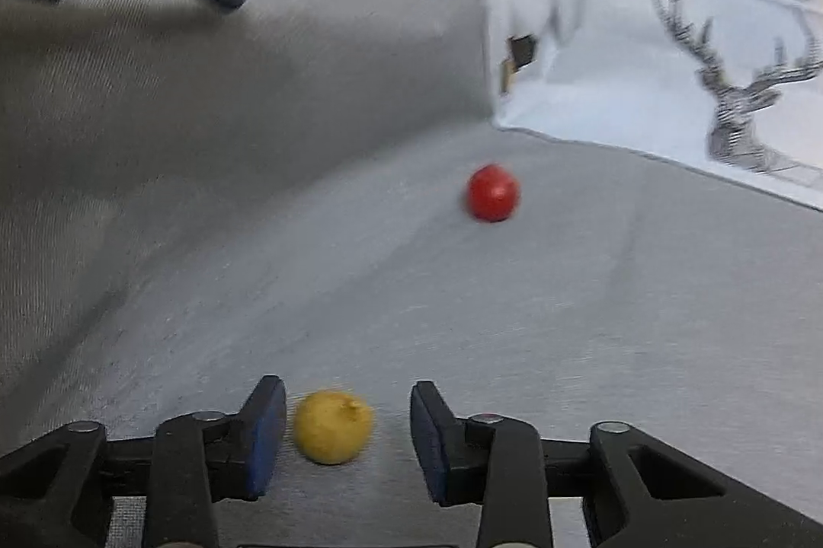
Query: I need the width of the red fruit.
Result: 3.4 cm
